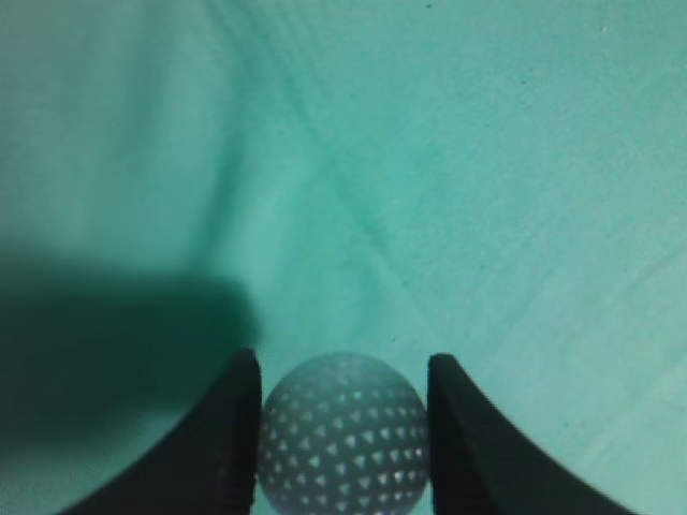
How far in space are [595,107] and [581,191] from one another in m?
0.028

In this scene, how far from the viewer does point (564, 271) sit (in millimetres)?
181

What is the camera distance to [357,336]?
0.162 meters

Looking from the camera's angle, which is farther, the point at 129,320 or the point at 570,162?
the point at 570,162

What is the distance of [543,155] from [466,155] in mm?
28

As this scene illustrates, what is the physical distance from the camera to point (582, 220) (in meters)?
0.181

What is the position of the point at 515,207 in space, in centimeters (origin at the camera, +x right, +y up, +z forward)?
(5.7, 1.0, 17.7)

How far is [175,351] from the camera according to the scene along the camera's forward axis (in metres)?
0.149

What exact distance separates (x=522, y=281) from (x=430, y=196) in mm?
43

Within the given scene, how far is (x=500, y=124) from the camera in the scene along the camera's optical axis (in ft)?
0.573

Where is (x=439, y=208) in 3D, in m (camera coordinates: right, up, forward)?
(0.030, 0.010, 0.170)

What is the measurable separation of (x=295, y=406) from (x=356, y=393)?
0.013 meters

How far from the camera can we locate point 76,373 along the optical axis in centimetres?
14.5

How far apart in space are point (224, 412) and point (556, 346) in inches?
5.15

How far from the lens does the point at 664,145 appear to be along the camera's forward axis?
0.182 m

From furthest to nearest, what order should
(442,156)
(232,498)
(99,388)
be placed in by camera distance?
(442,156)
(99,388)
(232,498)

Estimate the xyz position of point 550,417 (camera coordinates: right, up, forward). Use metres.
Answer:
(0.070, -0.061, 0.181)

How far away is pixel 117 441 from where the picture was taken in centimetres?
14.7

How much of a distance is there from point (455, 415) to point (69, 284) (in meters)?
0.111

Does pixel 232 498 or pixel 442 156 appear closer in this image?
pixel 232 498

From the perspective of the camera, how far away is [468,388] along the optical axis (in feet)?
0.318

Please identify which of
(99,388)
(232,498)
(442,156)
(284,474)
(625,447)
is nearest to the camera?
(232,498)

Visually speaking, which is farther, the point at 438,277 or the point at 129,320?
the point at 438,277
